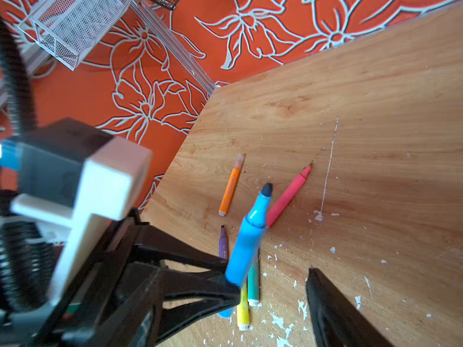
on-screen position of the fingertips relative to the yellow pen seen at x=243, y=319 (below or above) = above
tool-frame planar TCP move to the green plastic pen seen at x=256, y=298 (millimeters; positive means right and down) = (+30, +177)
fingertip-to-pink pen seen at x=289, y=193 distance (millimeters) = 230
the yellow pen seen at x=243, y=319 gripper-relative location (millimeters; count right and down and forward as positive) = (+12, +196, +83)
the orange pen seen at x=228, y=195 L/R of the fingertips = left
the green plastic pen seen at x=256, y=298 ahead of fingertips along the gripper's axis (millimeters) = 98
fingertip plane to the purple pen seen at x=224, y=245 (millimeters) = 188
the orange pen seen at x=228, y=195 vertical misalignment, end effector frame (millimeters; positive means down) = +141
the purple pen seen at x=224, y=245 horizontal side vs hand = left
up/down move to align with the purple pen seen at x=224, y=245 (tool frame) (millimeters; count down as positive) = +181
